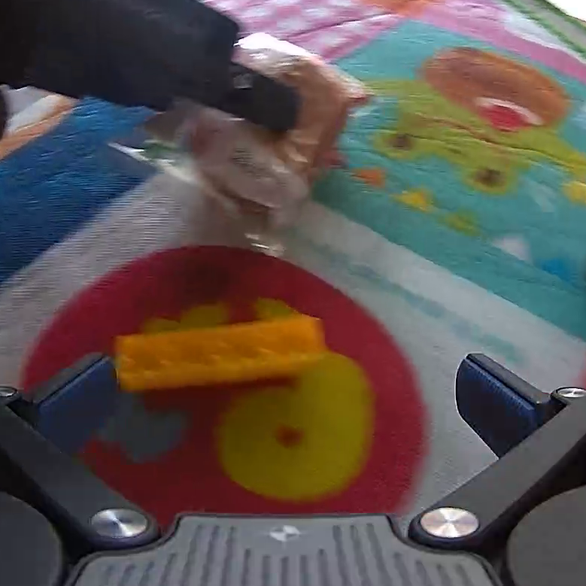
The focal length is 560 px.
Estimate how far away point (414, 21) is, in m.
0.372
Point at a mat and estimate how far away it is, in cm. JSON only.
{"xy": [466, 186], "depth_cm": 24.6}
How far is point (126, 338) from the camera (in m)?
0.179
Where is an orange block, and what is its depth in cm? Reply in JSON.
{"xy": [220, 347], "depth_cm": 17.7}
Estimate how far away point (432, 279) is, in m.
0.207
